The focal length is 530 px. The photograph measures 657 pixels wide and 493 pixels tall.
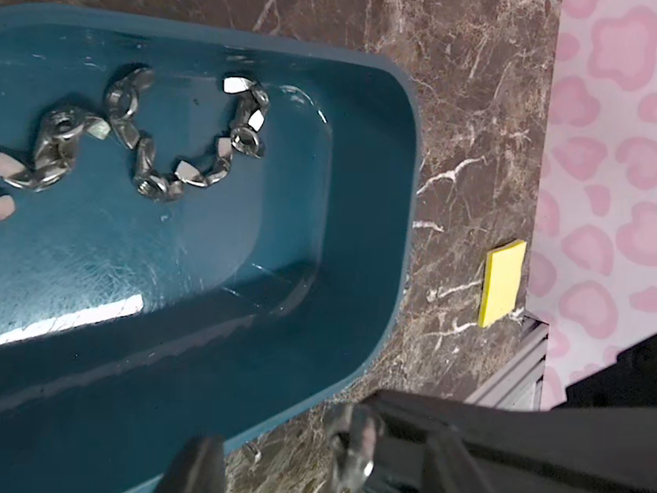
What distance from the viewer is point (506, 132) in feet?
1.70

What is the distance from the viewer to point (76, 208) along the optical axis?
0.23m

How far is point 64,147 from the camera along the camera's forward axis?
20.8 centimetres

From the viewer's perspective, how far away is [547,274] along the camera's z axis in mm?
746

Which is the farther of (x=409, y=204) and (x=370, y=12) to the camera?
(x=370, y=12)

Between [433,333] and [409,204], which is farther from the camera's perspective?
[433,333]

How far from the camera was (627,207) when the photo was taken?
0.66m

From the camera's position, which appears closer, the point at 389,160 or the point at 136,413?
the point at 136,413

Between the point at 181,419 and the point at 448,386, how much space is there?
0.37 metres

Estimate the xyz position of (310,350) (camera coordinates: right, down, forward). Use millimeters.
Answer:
(-11, 52, 309)

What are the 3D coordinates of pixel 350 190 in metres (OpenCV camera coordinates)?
(0.013, -0.033, 0.322)

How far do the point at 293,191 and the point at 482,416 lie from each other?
0.21m

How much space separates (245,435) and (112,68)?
0.16 meters

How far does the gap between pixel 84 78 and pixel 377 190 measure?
16.6 centimetres

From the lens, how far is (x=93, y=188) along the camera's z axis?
22.7 centimetres

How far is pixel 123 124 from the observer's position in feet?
0.73

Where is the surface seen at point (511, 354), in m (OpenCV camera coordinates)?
(0.221, 0.118, 0.670)

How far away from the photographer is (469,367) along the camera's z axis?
1.915 ft

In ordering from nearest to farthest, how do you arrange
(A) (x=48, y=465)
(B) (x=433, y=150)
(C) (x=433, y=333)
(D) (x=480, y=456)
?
1. (D) (x=480, y=456)
2. (A) (x=48, y=465)
3. (B) (x=433, y=150)
4. (C) (x=433, y=333)

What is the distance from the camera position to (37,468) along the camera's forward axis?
20.6 cm

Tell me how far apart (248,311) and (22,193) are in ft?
0.47

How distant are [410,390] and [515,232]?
0.21 meters

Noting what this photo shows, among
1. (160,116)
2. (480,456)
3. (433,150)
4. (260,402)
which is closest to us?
(480,456)
